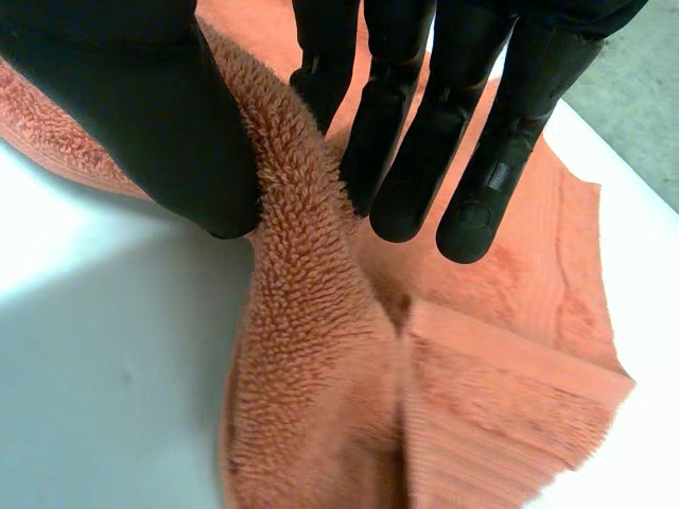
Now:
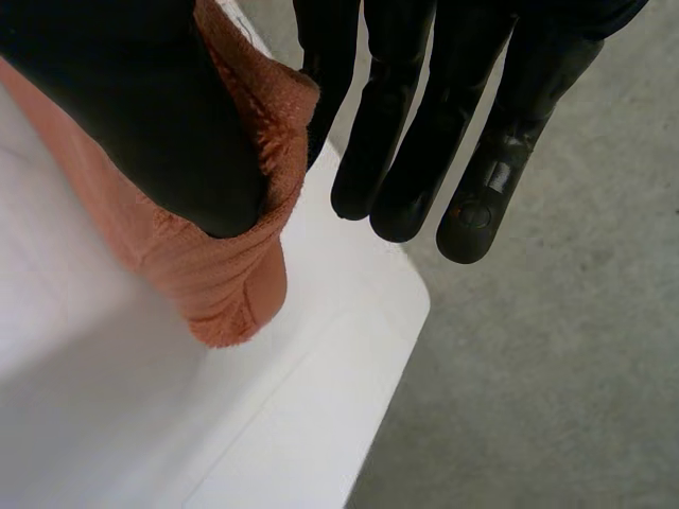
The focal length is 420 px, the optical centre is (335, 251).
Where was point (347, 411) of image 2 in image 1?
out of view
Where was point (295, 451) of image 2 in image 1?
out of view
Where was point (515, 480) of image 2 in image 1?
out of view
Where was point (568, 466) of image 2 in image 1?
out of view
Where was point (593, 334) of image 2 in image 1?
out of view
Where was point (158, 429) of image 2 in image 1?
out of view
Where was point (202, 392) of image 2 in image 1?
out of view
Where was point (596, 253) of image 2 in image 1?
out of view
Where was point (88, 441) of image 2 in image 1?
out of view
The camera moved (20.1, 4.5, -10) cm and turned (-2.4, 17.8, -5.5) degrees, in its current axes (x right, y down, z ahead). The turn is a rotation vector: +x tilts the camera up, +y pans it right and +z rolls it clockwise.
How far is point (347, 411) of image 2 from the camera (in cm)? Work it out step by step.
Same point in image 1: out of view, so can't triangulate
Depth ≈ 45.7 cm
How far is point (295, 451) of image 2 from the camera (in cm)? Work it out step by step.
Same point in image 1: out of view, so can't triangulate
Depth ≈ 38.3 cm
